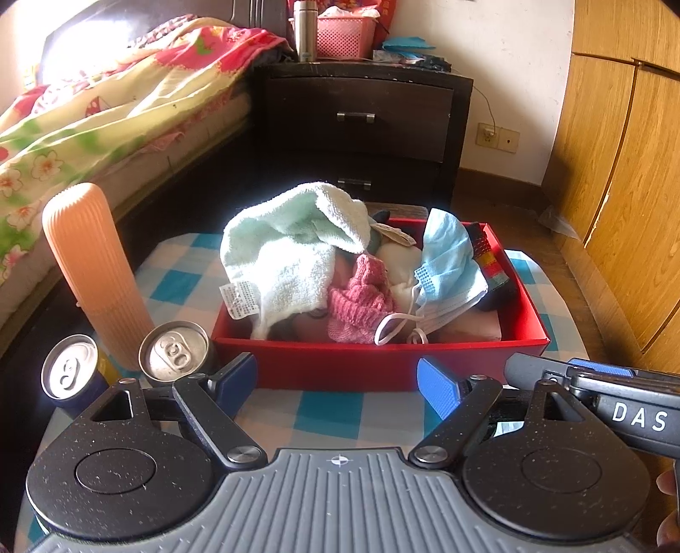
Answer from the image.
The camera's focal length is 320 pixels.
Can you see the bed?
yep
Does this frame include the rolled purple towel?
nope
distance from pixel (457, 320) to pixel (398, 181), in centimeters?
That's roughly 60.5 cm.
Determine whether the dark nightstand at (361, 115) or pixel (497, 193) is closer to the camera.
It's the dark nightstand at (361, 115).
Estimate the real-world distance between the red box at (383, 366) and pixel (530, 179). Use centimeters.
They're about 120.8 cm apart.
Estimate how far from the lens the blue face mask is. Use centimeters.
Estimated at 25.8 cm.
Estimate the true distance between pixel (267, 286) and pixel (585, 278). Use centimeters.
That's roughly 94.4 cm.
